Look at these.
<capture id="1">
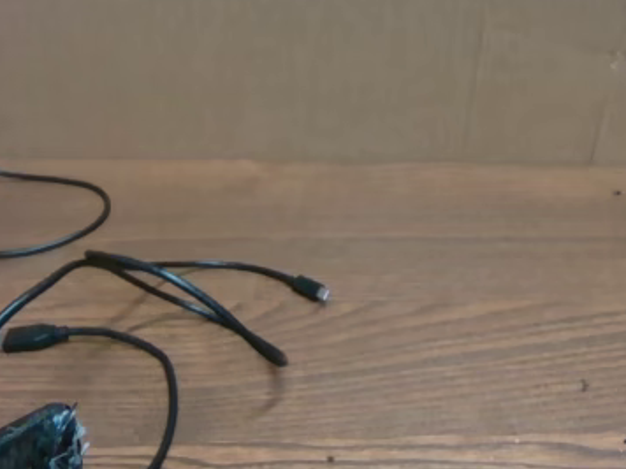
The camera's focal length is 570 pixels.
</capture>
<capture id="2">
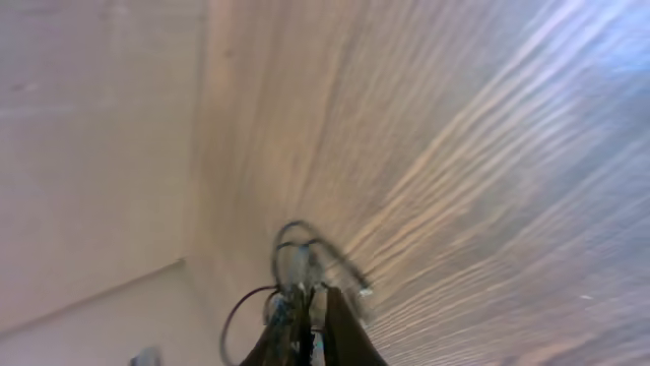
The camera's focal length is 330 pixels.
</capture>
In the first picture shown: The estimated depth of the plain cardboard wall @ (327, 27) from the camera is 560 mm.
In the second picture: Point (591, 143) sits 183 mm from the camera.
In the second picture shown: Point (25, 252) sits 630 mm from the camera.
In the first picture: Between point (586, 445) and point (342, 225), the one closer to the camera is point (586, 445).
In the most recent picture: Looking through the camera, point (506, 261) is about 242 mm away.
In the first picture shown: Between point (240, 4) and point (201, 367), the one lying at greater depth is point (240, 4).
